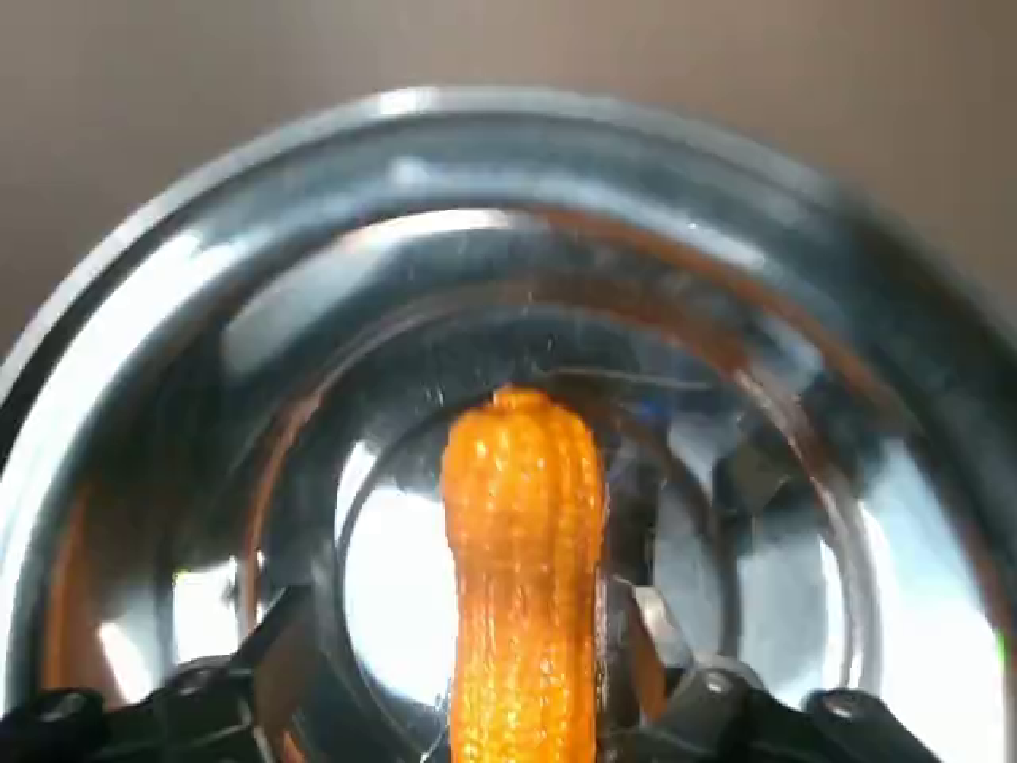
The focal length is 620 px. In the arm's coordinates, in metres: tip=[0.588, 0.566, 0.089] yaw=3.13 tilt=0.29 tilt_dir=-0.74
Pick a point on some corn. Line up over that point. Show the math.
Corn: at (525, 558)
Going straight down, the gripper lands at: (476, 599)
Gap right in the picture ≈ 0.018 m
Gap up in the picture ≈ 0.016 m
Picture right, in the arm's axes = (cos(yaw), sin(yaw)) = (cos(3.13), sin(3.13)) = (-1.000, 0.012)
Picture up, in the arm's axes = (-sin(yaw), cos(yaw)) = (-0.012, -1.000)
Move = gap right × picture right + gap up × picture up = 0.018 × (-1.000, 0.012) + 0.016 × (-0.012, -1.000) = (-0.018, -0.016) m
Target = tip + move = (0.588, 0.566) + (-0.018, -0.016) = (0.570, 0.550) m
Length of the move = √((-0.018)² + (-0.016)²) = 0.024 m
Lined up already (within 0.02 m)? 0.024 ≥ 0.02, so no
